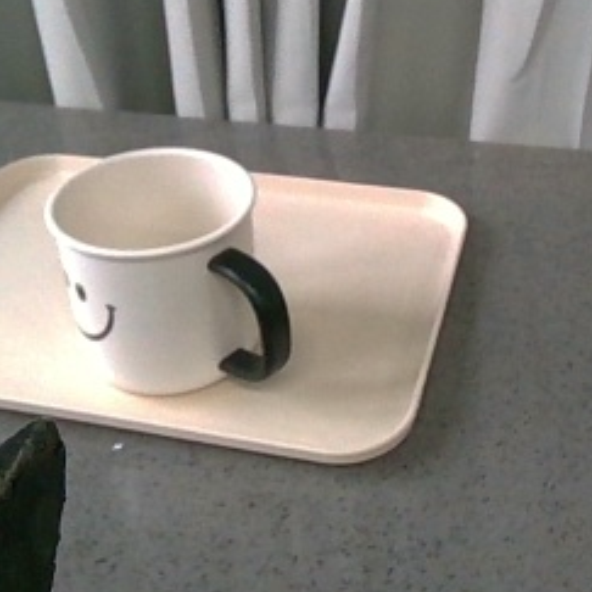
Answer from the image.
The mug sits four hundred sixteen millimetres from the camera.
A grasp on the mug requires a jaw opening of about eighty-five millimetres.
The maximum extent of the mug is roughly one hundred nineteen millimetres.
